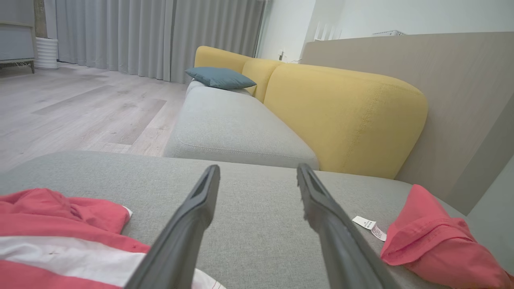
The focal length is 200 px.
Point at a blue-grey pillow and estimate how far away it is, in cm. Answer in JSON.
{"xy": [222, 78], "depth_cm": 161.7}
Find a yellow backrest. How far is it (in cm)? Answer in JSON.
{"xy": [354, 111], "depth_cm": 68.2}
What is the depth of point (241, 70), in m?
2.702
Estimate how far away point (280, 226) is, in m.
0.303
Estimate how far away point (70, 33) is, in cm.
277.1
